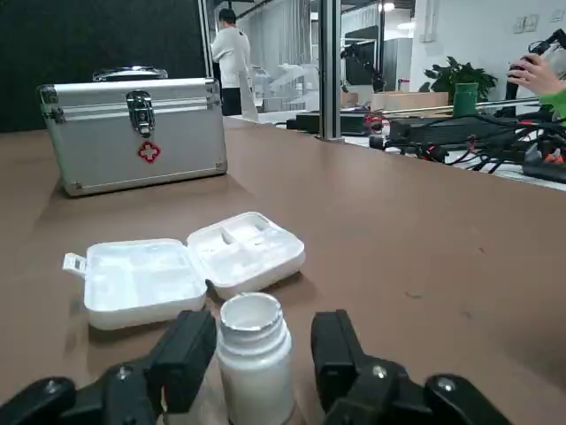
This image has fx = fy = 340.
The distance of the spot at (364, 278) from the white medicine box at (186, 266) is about 14 cm.
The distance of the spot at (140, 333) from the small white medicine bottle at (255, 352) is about 12 cm.
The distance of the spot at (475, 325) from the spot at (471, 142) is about 48 cm.
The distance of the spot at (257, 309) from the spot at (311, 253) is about 16 cm.
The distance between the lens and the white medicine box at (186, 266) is 27 cm.
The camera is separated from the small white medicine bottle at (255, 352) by 14 cm.
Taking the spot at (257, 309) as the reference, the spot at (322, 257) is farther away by 15 cm.
